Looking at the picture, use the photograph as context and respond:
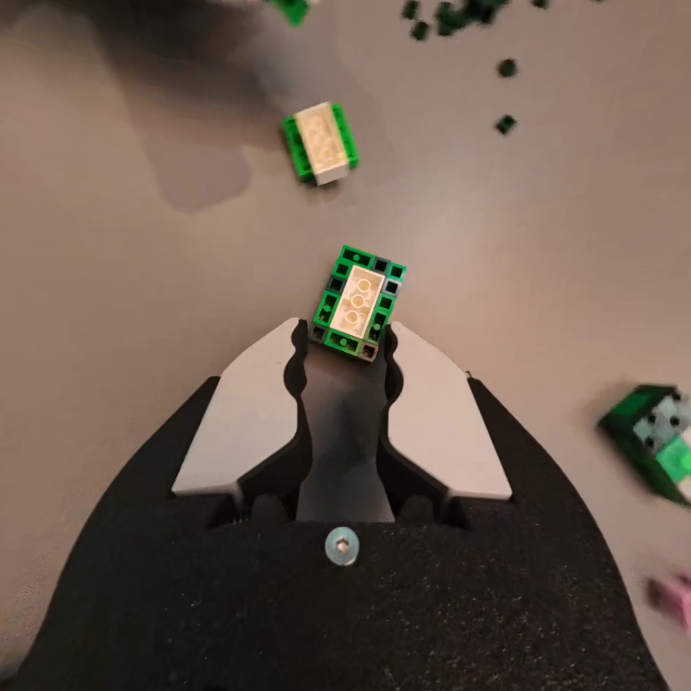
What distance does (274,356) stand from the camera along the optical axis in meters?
0.101

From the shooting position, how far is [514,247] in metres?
0.157

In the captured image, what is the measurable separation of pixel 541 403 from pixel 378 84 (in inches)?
7.65

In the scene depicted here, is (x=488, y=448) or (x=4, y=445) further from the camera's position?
(x=4, y=445)

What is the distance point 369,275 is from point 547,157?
0.126 metres

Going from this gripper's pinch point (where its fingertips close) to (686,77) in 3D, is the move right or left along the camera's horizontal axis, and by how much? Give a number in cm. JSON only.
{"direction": "right", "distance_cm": 19.6}

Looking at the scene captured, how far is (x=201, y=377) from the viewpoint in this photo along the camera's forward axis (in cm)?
14.7

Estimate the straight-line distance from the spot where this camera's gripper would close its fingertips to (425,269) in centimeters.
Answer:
5.4

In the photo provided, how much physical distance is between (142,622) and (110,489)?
30 mm

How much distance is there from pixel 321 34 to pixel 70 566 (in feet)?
0.794

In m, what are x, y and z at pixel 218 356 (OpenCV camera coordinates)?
(-0.064, 0.005, 0.148)

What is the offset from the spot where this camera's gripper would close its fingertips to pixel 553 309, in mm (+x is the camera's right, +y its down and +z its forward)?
(111, -10, 12)

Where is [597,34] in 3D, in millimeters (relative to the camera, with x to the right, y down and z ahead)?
(145, -179, 167)

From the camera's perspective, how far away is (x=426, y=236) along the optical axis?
0.156 metres

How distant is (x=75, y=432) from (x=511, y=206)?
0.832 ft

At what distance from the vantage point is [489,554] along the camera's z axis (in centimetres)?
4.9

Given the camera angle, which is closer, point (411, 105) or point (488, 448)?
point (488, 448)

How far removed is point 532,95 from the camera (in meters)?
0.163

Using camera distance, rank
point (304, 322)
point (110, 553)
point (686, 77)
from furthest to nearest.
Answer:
1. point (686, 77)
2. point (304, 322)
3. point (110, 553)

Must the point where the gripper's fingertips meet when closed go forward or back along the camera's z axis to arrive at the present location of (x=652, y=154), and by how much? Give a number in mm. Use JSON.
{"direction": "forward", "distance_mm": 19}

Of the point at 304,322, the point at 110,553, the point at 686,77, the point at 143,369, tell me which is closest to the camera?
the point at 110,553

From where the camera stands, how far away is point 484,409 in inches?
3.21

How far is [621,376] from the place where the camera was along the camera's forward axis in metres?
0.153

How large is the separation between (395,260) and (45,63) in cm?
21.5

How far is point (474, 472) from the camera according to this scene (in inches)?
2.56

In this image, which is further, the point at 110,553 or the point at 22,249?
the point at 22,249

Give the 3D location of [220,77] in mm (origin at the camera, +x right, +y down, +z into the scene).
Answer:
(-68, -146, 158)
